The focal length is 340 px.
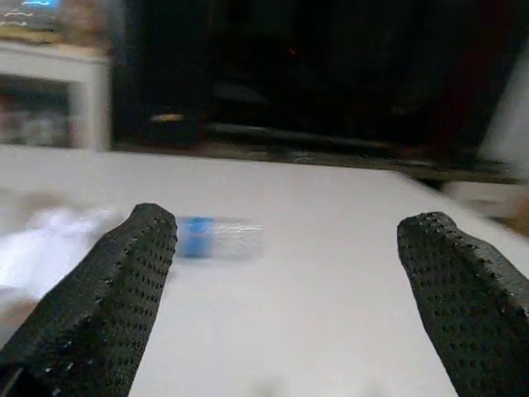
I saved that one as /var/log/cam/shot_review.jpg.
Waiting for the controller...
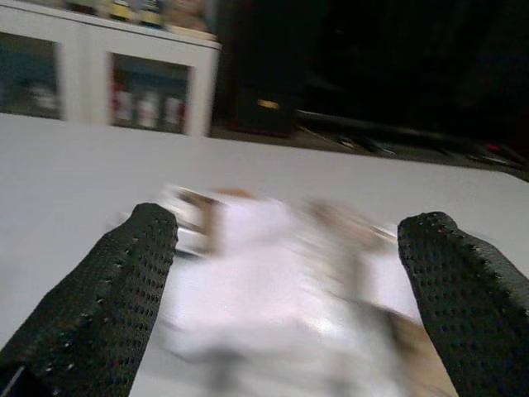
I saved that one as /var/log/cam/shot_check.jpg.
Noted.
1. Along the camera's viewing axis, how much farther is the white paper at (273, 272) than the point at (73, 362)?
7.3 inches
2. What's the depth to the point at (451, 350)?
3.0 inches
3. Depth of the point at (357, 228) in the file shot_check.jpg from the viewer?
12.4 inches
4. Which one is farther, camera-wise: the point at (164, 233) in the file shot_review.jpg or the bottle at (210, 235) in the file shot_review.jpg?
the bottle at (210, 235) in the file shot_review.jpg
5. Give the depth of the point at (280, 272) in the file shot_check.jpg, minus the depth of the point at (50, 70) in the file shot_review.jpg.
-28.1 inches
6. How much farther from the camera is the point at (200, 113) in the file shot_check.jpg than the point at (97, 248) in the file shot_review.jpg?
39.3 inches
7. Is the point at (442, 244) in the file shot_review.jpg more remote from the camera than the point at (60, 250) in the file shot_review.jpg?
no
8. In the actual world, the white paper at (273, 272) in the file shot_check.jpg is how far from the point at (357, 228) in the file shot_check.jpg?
4.4 inches
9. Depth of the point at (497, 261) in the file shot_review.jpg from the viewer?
2.7 inches
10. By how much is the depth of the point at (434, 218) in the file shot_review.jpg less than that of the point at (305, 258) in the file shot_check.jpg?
7.3 inches
